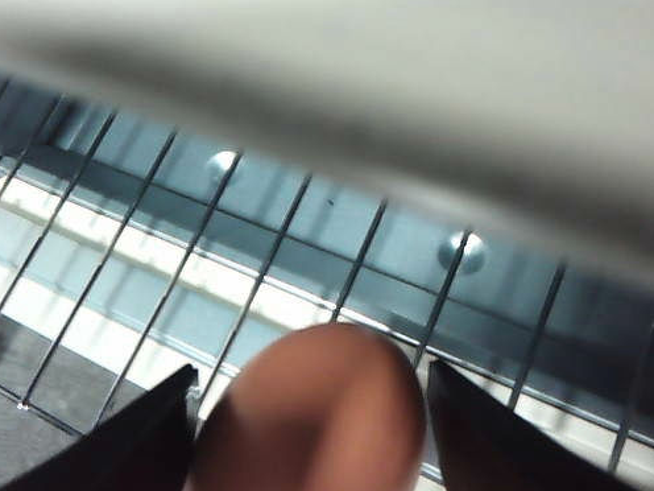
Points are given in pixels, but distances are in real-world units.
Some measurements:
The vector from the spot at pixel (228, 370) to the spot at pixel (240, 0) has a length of 11.9 centimetres.
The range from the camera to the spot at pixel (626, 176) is 13.4 centimetres.
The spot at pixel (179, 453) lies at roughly 10.7 centimetres from the camera.
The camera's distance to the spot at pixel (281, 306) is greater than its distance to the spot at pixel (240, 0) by 6.8 centimetres.
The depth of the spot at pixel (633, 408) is 17.4 centimetres.
